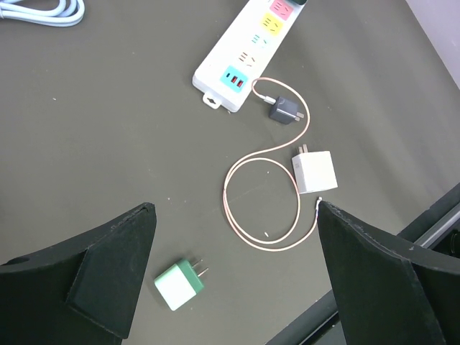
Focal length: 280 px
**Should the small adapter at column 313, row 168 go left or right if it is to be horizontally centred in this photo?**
left

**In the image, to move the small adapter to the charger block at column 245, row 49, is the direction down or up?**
up

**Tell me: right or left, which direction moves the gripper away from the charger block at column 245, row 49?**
left

